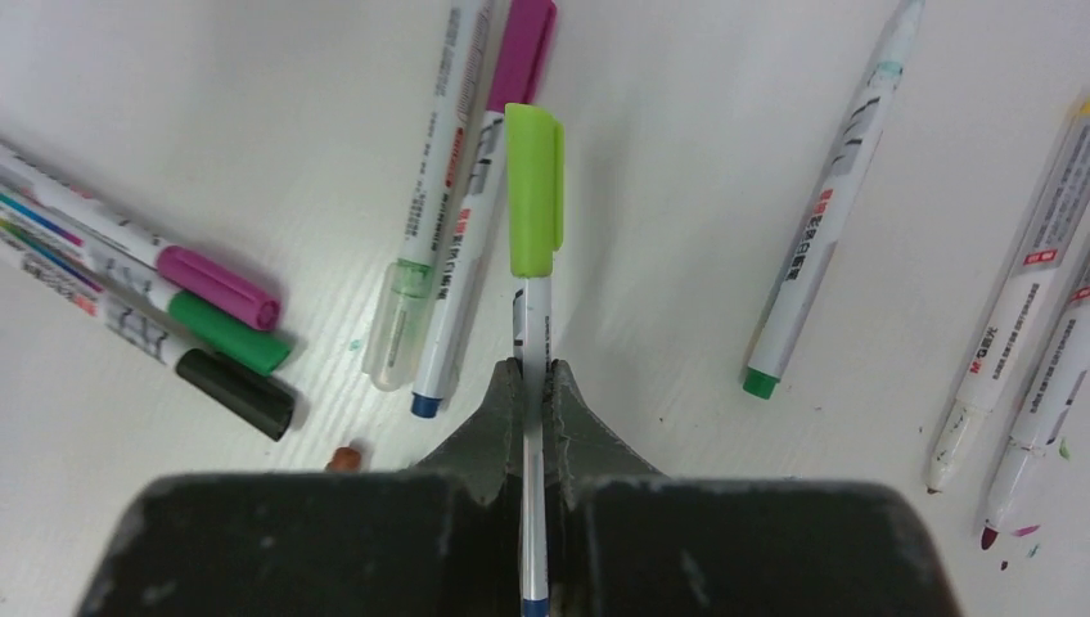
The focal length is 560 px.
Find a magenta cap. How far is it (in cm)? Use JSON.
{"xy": [190, 270], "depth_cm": 18.0}
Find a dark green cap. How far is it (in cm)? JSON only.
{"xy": [247, 346], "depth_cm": 18.0}
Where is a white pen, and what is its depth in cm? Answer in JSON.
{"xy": [1064, 193], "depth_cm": 16.6}
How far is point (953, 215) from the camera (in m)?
0.17
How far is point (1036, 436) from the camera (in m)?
0.17
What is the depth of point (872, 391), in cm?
17.7
